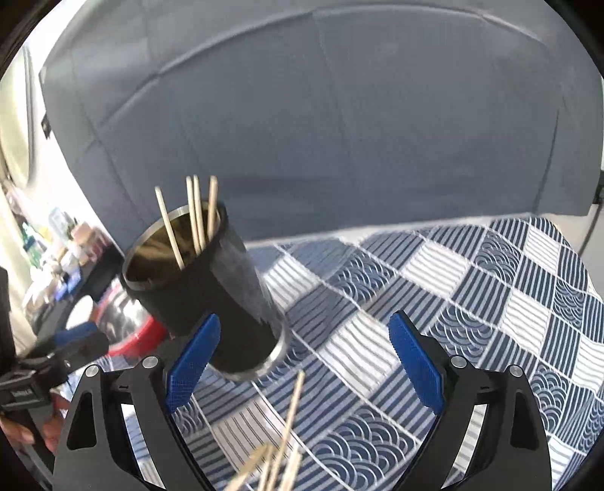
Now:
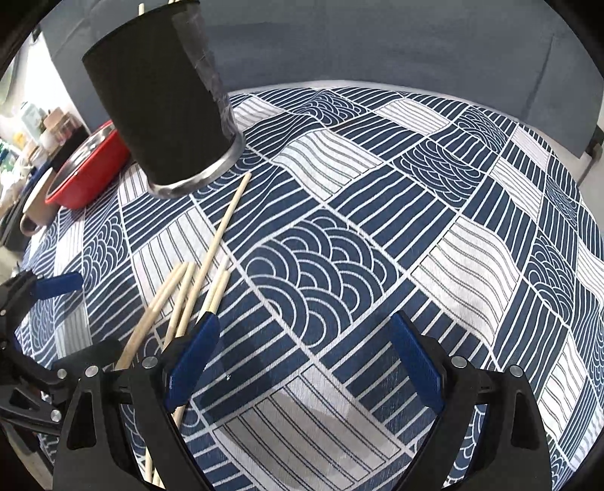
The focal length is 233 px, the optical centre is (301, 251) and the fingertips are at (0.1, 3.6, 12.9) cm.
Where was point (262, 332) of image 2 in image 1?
[328, 486]
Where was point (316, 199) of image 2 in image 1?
[359, 397]
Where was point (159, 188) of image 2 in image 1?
[223, 373]
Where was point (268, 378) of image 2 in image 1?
out of view
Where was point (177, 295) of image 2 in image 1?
[263, 466]
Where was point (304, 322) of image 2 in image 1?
[354, 479]
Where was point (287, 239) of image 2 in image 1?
[341, 431]
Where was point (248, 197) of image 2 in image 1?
[305, 394]
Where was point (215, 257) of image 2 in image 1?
[288, 441]
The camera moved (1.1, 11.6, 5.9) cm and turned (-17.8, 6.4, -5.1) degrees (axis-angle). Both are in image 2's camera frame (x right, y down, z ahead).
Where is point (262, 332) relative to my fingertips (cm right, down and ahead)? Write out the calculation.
In image 1: (328, 486)
Lens distortion: too large to triangulate
Depth by eye ≈ 12.3 cm
Right of the camera ≈ -2.1 cm
Down from the camera ≈ 4.5 cm
Offset = (right, down, depth) − fingertips = (-2.1, 4.5, 12.3) − (0.1, 3.6, 12.9) = (-2.2, 0.9, -0.6) cm
Is that point where the fingertips would close? maybe
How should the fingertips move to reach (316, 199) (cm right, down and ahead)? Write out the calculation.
In image 1: (359, 397)
Lens distortion: too large to triangulate
Depth by eye ≈ 16.6 cm
Right of the camera = (x − centre x) × depth ÷ focal length = (316 − 301) × 16.6 ÷ 233 = 1.1 cm
Down from the camera = (y − centre y) × depth ÷ focal length = (199 − 251) × 16.6 ÷ 233 = -3.7 cm
Offset = (right, down, depth) − fingertips = (1.1, -3.7, 16.6) − (0.1, 3.6, 12.9) = (1.0, -7.3, 3.7) cm
Is that point where the fingertips would close? no
